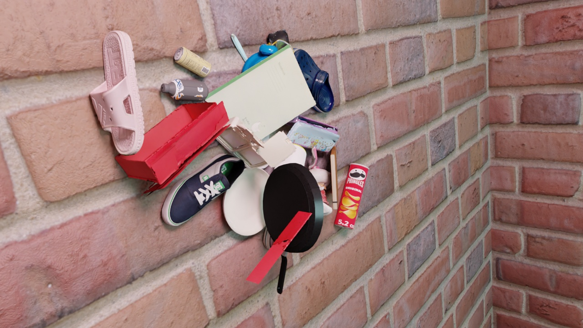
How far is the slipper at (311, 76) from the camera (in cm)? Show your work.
Opposite edges: (303, 49), (324, 112)
Actual size parallel to the image plane ≈ 19.8 cm
Apparent size = √((324 - 303)² + (112 - 49)²) = 66 px
Focal length ≈ 420 px
Distance = focal length × actual size / apparent size = 420 × 19.8 / 66 = 126.0 cm
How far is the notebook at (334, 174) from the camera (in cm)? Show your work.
Opposite edges: (332, 148), (335, 210)
Actual size parallel to the image plane ≈ 19.4 cm
Apparent size = √((335 - 332)² + (210 - 148)²) = 62 px
Distance = focal length × actual size / apparent size = 420 × 19.4 / 62 = 131.4 cm
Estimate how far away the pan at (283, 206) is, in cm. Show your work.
Opposite edges: (295, 163), (278, 293)
Actual size parallel to the image plane ≈ 33.1 cm
Apparent size = √((295 - 278)² + (293 - 163)²) = 131 px
Distance = focal length × actual size / apparent size = 420 × 33.1 / 131 = 106.1 cm
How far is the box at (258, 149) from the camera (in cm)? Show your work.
Opposite edges: (219, 134), (288, 157)
Actual size parallel to the image plane ≈ 17.0 cm
Apparent size = √((288 - 219)² + (157 - 134)²) = 73 px
Distance = focal length × actual size / apparent size = 420 × 17.0 / 73 = 97.8 cm
